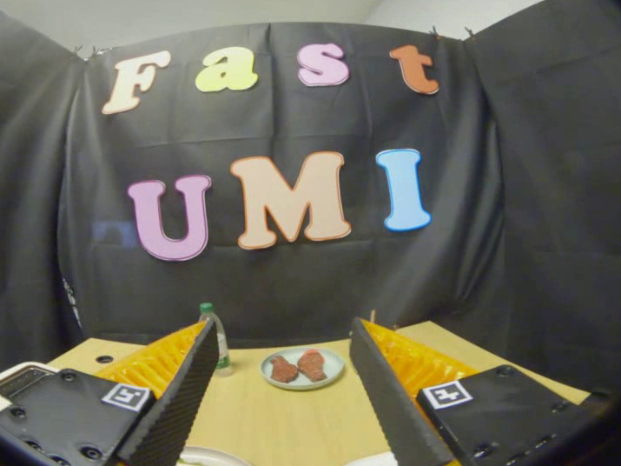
- the small plate located at column 303, row 368 camera distance (millimeters): 653
- distance the small plate located at column 303, row 368 to pixel column 112, row 62 (millimeters): 1545
- estimated depth of pixel column 438, row 51 (millimeters): 959
- farther from camera (pixel column 219, row 208 vs the green cap located at column 206, row 308): pixel column 219, row 208
- pixel column 172, row 210 camera distance (millimeters): 888
